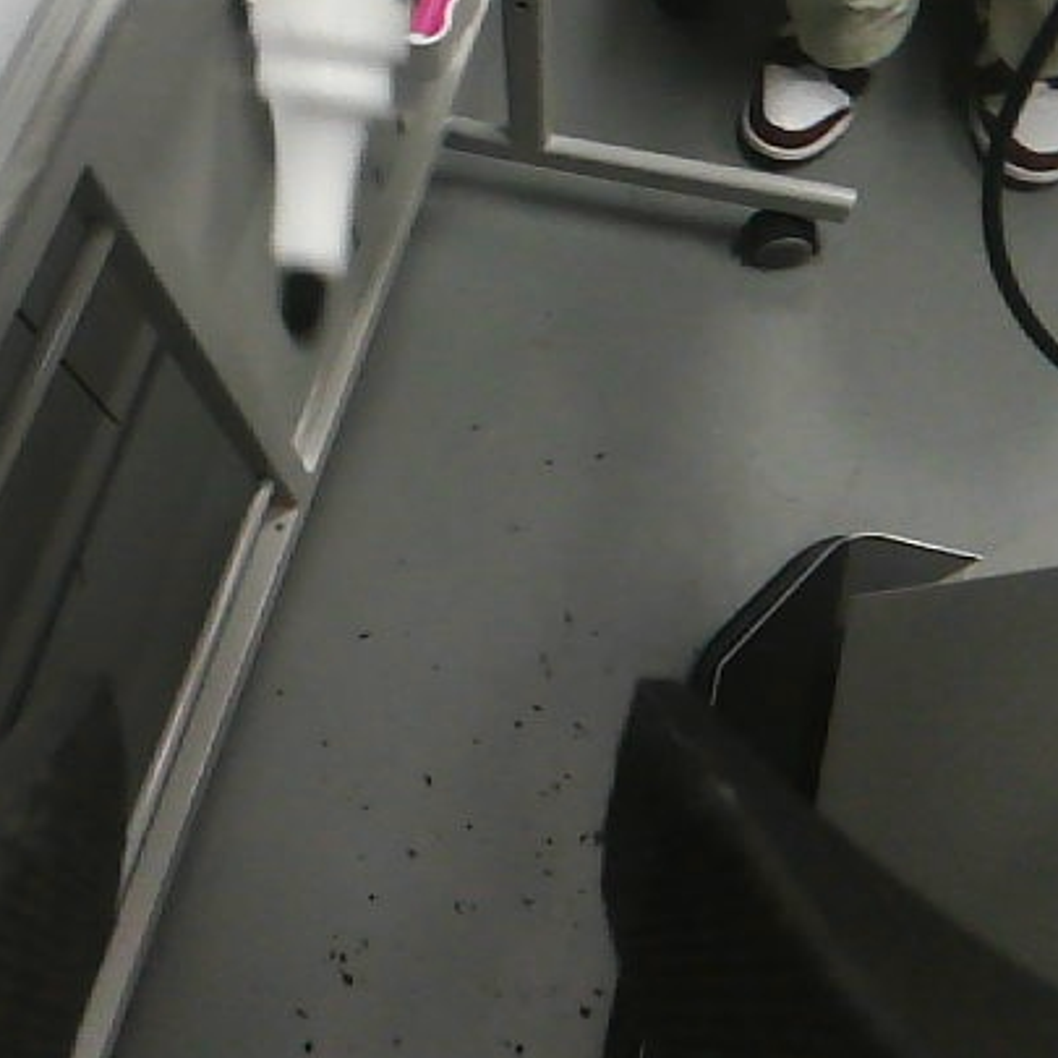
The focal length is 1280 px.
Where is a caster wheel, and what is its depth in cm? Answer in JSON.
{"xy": [777, 244], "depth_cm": 114.8}
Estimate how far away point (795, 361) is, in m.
1.135
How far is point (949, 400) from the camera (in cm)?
110.3
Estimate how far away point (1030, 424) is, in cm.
108.7
